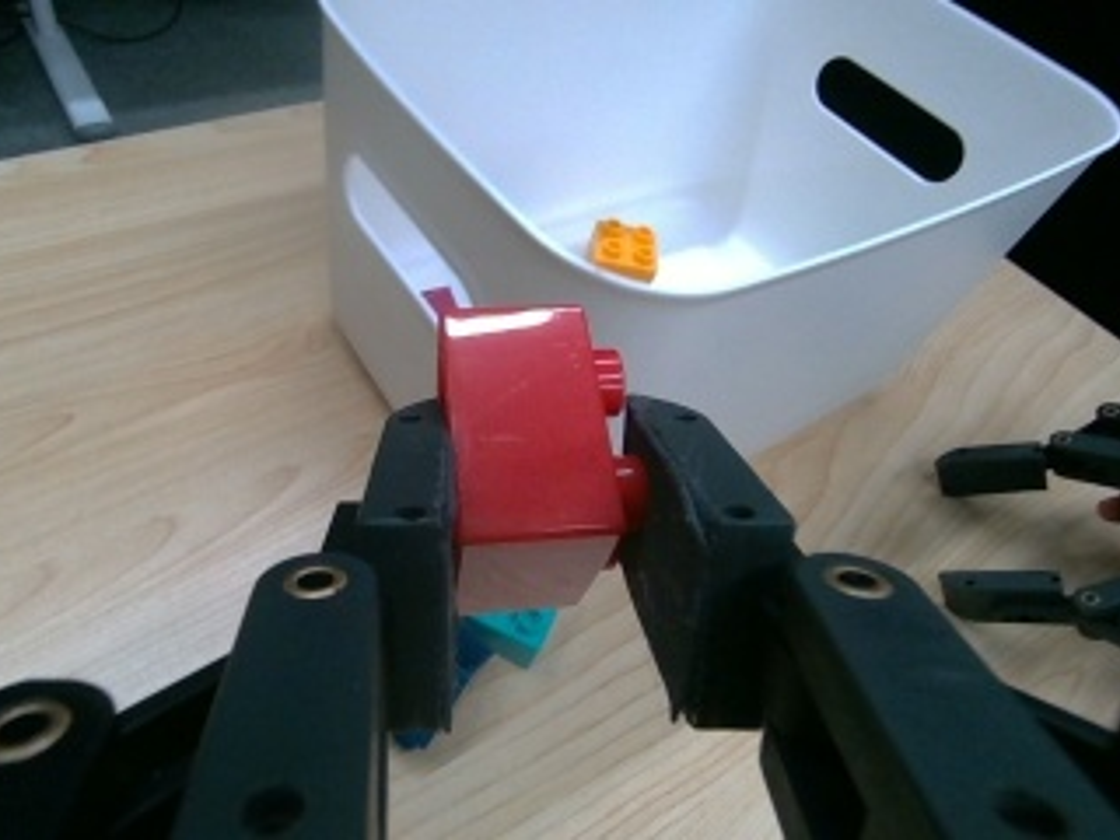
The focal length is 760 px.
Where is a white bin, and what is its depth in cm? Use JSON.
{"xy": [533, 117], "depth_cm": 35.0}
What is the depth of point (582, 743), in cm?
25.5
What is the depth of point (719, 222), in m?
0.431
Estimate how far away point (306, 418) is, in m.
0.318
